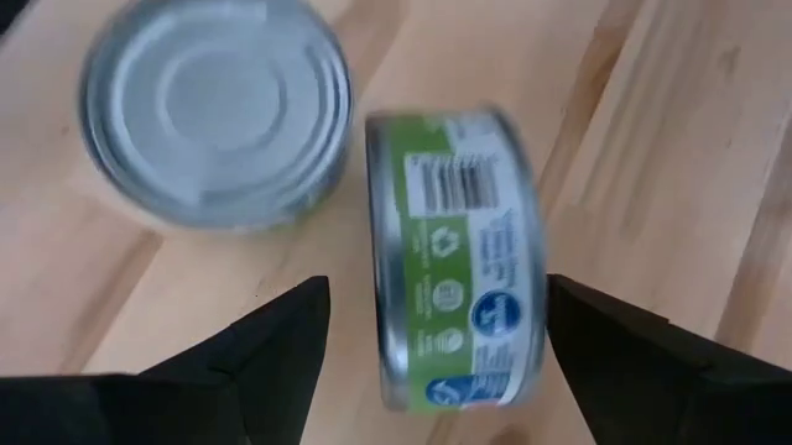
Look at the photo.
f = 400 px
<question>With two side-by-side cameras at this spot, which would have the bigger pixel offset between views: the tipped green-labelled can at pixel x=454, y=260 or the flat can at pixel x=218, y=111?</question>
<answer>The tipped green-labelled can</answer>
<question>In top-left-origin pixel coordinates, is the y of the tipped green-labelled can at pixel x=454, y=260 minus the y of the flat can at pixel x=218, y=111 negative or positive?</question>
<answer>Positive</answer>
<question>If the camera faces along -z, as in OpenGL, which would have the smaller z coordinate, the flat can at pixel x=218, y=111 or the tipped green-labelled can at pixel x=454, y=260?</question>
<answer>The flat can</answer>
